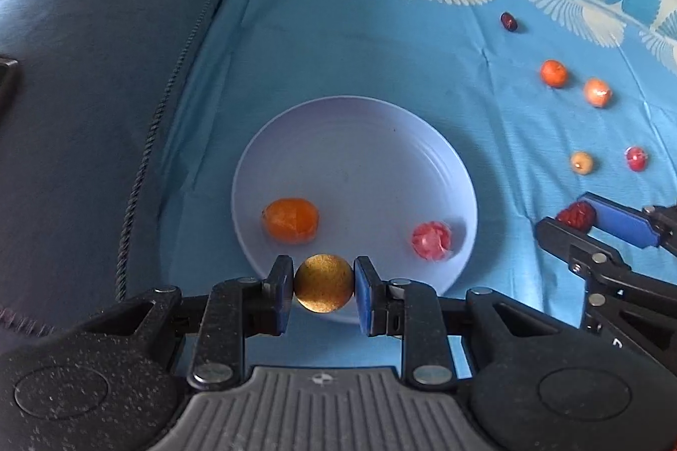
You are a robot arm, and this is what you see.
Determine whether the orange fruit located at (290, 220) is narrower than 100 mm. Yes.
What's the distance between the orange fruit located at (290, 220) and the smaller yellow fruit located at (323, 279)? ~143 mm
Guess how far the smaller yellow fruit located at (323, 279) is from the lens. About 128 mm.
